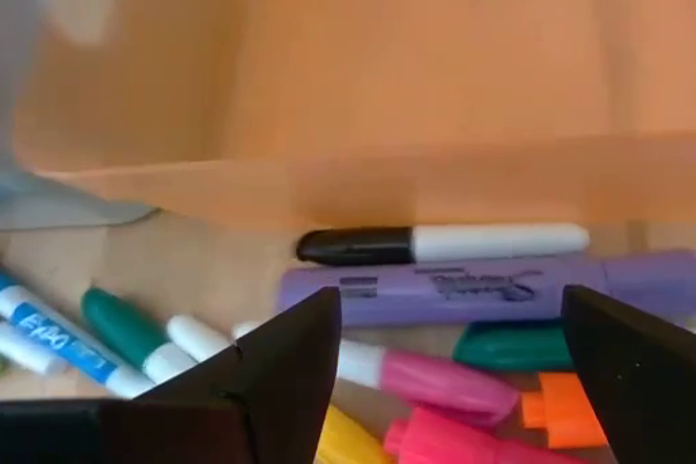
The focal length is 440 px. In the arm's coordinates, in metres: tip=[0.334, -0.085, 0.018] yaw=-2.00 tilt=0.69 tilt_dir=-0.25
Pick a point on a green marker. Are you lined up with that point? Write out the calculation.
Green marker: pixel (129, 326)
Spot straight below the gripper: (451, 308)
Error right in the picture ~ -0.108 m
Error up in the picture ~ -0.001 m
Picture right, in the arm's axes = (cos(yaw), sin(yaw)) = (cos(-2.00), sin(-2.00)) = (-0.416, -0.909)
Picture up, in the arm's axes = (-sin(yaw), cos(yaw)) = (0.909, -0.416)
Move = error right * picture right + error up * picture up = -0.108 * (-0.416, -0.909) + (-0.001) * (0.909, -0.416) = (0.044, 0.099) m
Goal = tip + move = (0.334, -0.085) + (0.044, 0.099) = (0.378, 0.014) m
Length of the move = sqrt(0.044**2 + 0.099**2) = 0.108 m
Lined up (within 0.02 m)? 0.108 >= 0.02, so no
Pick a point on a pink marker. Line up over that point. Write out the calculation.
Pink marker: pixel (425, 378)
Spot straight below the gripper: (451, 308)
Error right in the picture ~ -0.007 m
Error up in the picture ~ -0.018 m
Picture right, in the arm's axes = (cos(yaw), sin(yaw)) = (cos(-2.00), sin(-2.00)) = (-0.416, -0.909)
Picture up, in the arm's axes = (-sin(yaw), cos(yaw)) = (0.909, -0.416)
Move = error right * picture right + error up * picture up = -0.007 * (-0.416, -0.909) + (-0.018) * (0.909, -0.416) = (-0.013, 0.014) m
Goal = tip + move = (0.334, -0.085) + (-0.013, 0.014) = (0.321, -0.071) m
Length of the move = sqrt((-0.013)**2 + 0.014**2) = 0.019 m
Already lined up (within 0.02 m)? 0.019 < 0.02, so yes
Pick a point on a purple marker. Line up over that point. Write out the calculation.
Purple marker: pixel (500, 287)
Spot straight below the gripper: (451, 308)
Error right in the picture ~ 0.014 m
Error up in the picture ~ 0.005 m
Picture right, in the arm's axes = (cos(yaw), sin(yaw)) = (cos(-2.00), sin(-2.00)) = (-0.416, -0.909)
Picture up, in the arm's axes = (-sin(yaw), cos(yaw)) = (0.909, -0.416)
Move = error right * picture right + error up * picture up = 0.014 * (-0.416, -0.909) + 0.005 * (0.909, -0.416) = (-0.001, -0.015) m
Goal = tip + move = (0.334, -0.085) + (-0.001, -0.015) = (0.333, -0.100) m
Length of the move = sqrt((-0.001)**2 + (-0.015)**2) = 0.015 m
Already lined up (within 0.02 m)? 0.015 < 0.02, so yes
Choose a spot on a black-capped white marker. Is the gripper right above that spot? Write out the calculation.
Black-capped white marker: pixel (438, 245)
Spot straight below the gripper: (451, 308)
Error right in the picture ~ -0.003 m
Error up in the picture ~ 0.018 m
Picture right, in the arm's axes = (cos(yaw), sin(yaw)) = (cos(-2.00), sin(-2.00)) = (-0.416, -0.909)
Picture up, in the arm's axes = (-sin(yaw), cos(yaw)) = (0.909, -0.416)
Move = error right * picture right + error up * picture up = -0.003 * (-0.416, -0.909) + 0.018 * (0.909, -0.416) = (0.018, -0.005) m
Goal = tip + move = (0.334, -0.085) + (0.018, -0.005) = (0.352, -0.090) m
Length of the move = sqrt(0.018**2 + (-0.005)**2) = 0.019 m
Lined up (within 0.02 m)? 0.019 < 0.02, so yes
